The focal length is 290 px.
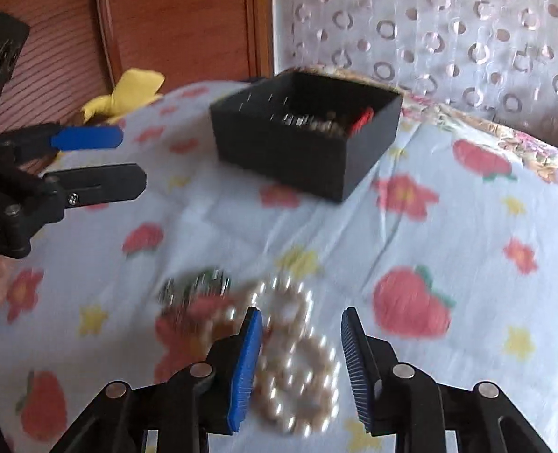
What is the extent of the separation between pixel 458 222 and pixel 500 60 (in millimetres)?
1933

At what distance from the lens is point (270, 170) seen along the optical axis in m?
0.228

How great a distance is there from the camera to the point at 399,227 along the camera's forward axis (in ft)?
0.619

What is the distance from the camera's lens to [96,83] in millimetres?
697

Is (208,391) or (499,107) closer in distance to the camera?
(208,391)

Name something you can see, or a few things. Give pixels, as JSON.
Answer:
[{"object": "wooden wardrobe", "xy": [163, 0]}, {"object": "pearl necklace", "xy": [298, 350]}]

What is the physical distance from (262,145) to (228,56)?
1.145m

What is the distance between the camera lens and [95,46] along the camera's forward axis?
2.055 ft

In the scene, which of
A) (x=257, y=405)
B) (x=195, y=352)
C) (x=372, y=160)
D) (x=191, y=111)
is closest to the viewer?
(x=257, y=405)

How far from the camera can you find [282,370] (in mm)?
122

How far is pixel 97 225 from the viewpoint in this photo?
0.702 feet

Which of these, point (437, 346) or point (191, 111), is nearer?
point (437, 346)

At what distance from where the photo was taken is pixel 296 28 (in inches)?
73.45

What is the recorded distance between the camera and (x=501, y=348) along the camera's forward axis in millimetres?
116

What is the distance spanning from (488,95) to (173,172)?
6.709 ft

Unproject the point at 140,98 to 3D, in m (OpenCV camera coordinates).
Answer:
(-0.370, -0.341, 0.643)

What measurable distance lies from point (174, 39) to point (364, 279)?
3.554ft

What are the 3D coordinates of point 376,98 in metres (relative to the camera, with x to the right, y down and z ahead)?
(0.091, -0.125, 0.246)
